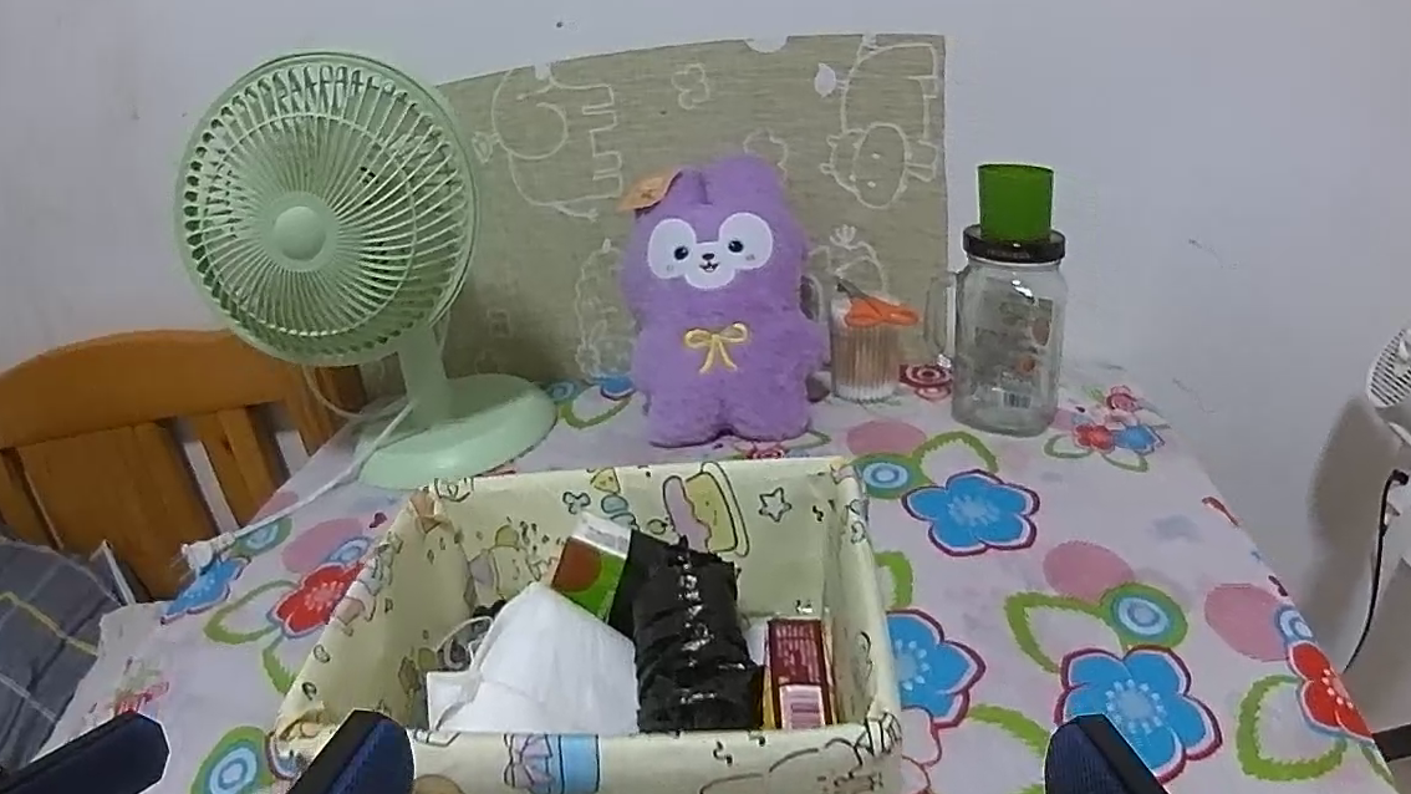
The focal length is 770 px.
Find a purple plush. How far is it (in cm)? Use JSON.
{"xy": [722, 298], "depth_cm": 51.9}
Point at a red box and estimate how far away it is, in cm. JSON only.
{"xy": [803, 671], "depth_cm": 27.0}
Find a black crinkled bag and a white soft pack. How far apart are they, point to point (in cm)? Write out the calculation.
Black crinkled bag: at (691, 634), depth: about 28.2 cm
White soft pack: at (548, 658), depth: about 27.9 cm
Offset in the image plane: about 5.5 cm
Depth offset = 28.2 - 27.9 = 0.3 cm
Straight-line distance = sqrt(offset in the image plane^2 + depth offset^2) = sqrt(5.5^2 + 0.3^2) = 5.5 cm
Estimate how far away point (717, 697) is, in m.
0.271
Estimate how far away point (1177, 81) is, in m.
0.488
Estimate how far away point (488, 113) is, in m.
0.565
